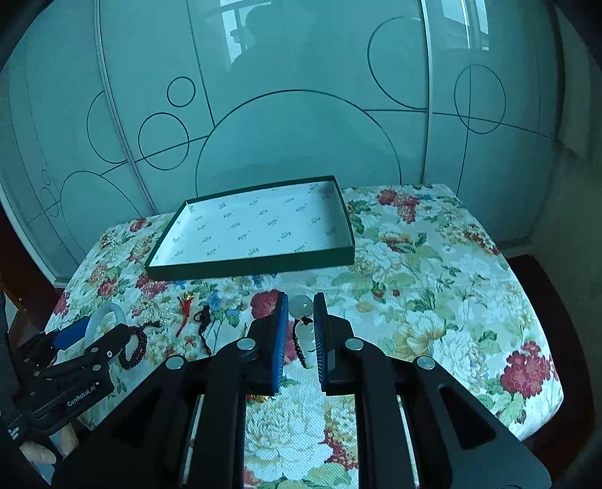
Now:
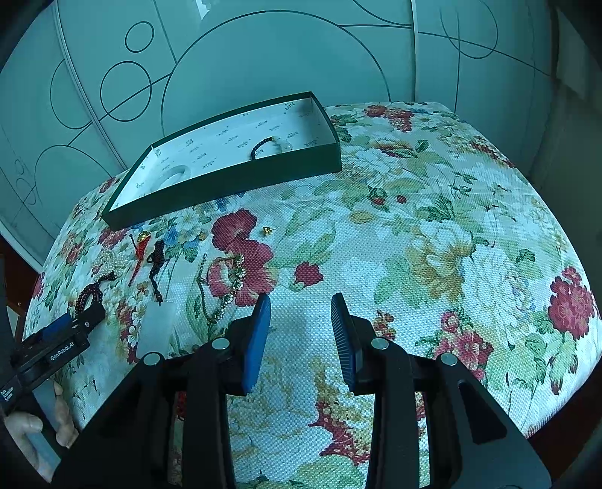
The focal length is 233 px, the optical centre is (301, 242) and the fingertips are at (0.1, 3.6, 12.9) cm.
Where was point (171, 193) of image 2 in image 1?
[214, 266]
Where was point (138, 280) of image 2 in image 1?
[185, 333]
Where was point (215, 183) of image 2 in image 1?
[251, 264]
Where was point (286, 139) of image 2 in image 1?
[310, 225]
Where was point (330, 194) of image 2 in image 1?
[344, 286]
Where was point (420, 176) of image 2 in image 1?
[414, 272]
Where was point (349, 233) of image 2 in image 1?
[355, 319]
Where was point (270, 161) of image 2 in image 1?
[298, 255]
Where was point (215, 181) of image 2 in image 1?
[251, 263]
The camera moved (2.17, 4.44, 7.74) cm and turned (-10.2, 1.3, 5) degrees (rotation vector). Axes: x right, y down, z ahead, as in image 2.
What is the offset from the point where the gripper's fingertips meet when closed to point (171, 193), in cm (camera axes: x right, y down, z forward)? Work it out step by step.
Same point in image 1: (214, 266)
Lens distortion: too large to triangulate
Depth by eye: about 23.1 cm
Right of the camera: about -14.8 cm
Down from the camera: about -5.6 cm
Offset = (right, down, depth) - fingertips = (-14.8, -5.6, 23.1) - (0.1, 3.6, 12.9) = (-14.9, -9.2, 10.2) cm
Is that point where the fingertips would close? no
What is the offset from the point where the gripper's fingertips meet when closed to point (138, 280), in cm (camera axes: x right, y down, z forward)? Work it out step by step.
Same point in image 1: (185, 333)
Lens distortion: too large to triangulate
Depth by eye: about 19.7 cm
Right of the camera: about -17.1 cm
Down from the camera: about 4.0 cm
Offset = (right, down, depth) - fingertips = (-17.1, 4.0, 19.7) - (0.1, 3.6, 12.9) = (-17.2, 0.4, 6.8) cm
Is that point where the fingertips would close? no
